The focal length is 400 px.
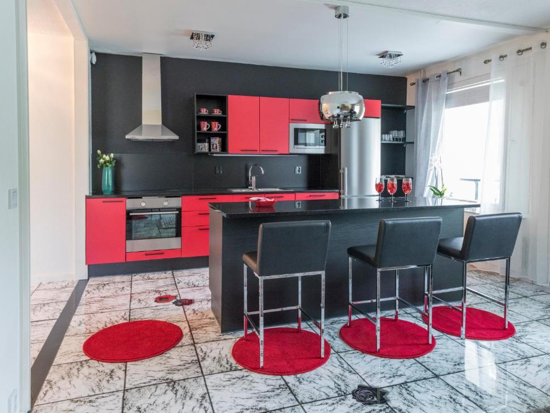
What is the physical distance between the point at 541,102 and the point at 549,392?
10.3 ft

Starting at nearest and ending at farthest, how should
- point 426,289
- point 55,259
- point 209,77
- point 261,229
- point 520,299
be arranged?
point 261,229
point 426,289
point 520,299
point 55,259
point 209,77

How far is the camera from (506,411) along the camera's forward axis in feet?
6.91

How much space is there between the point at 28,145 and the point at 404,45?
14.1 ft

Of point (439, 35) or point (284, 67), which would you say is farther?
point (284, 67)

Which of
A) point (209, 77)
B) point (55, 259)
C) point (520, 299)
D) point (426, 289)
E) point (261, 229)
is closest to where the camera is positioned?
point (261, 229)

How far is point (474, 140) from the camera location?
5.32m

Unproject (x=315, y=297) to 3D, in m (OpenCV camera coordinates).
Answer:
(0.34, 0.74, 3.32)

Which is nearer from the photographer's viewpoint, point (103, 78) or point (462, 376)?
point (462, 376)

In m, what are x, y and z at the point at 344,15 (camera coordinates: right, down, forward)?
(0.64, -1.77, 3.73)

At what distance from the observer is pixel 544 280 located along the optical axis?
4.27m

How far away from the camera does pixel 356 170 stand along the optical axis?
18.6ft

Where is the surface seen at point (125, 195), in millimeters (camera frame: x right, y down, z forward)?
(-1727, -128, 4681)

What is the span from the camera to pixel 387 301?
11.8 ft

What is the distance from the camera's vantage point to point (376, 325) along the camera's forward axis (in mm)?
2887

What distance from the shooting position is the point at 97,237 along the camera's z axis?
464 centimetres

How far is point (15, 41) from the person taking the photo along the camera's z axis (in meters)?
1.92

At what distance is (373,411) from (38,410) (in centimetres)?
175

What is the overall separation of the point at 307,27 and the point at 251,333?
3.14m

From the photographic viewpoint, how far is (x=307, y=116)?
5.76m

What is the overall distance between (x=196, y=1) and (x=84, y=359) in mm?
3035

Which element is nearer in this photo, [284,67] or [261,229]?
[261,229]

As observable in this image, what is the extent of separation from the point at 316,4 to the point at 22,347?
135 inches
